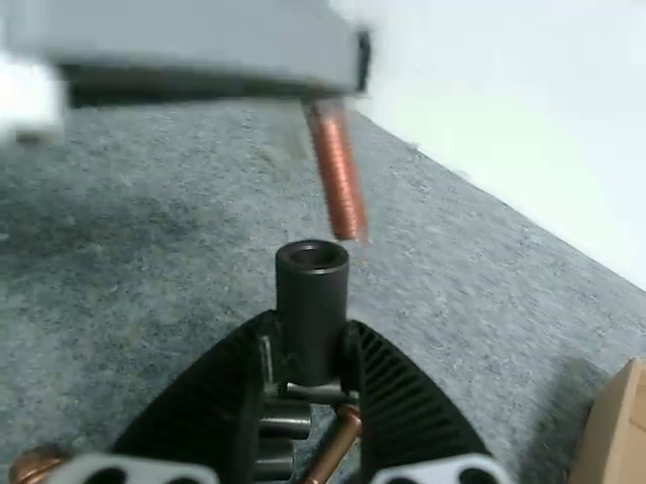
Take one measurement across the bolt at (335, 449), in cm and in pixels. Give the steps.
Physical span ≈ 1.2 cm
Opposite edges: (321, 442), (344, 454)
Span in pixels = √((344 − 321)² + (454 − 442)²) = 26 px
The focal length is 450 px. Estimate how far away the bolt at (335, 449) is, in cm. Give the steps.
Depth = focal length × physical span ÷ span in pixels = 450 × 1.2 ÷ 26 = 20.8 cm
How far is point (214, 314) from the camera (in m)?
0.257
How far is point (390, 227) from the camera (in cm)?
37.4
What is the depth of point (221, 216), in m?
0.323
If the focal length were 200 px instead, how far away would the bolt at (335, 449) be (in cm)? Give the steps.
Depth = focal length × physical span ÷ span in pixels = 200 × 1.2 ÷ 26 = 9.2 cm
